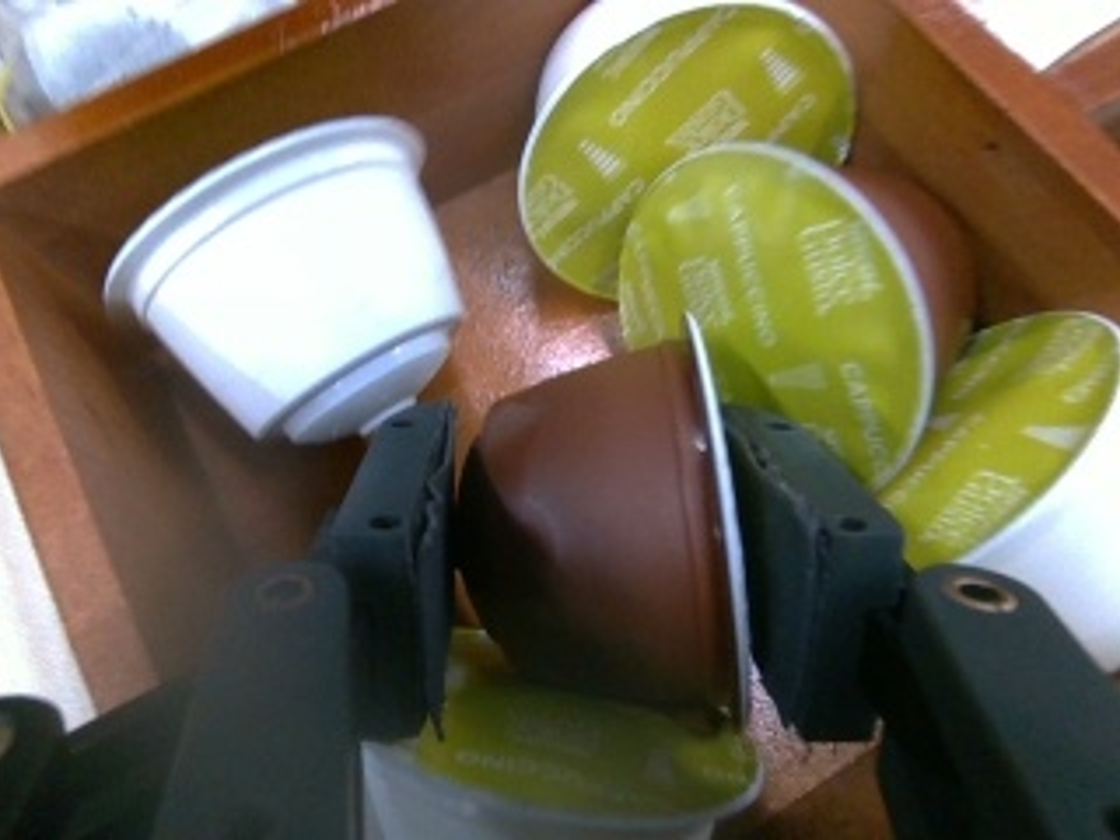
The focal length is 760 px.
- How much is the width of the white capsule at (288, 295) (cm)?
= 4.5
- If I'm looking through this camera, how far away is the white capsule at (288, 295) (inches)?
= 3.9
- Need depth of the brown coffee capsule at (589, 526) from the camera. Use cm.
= 7.4
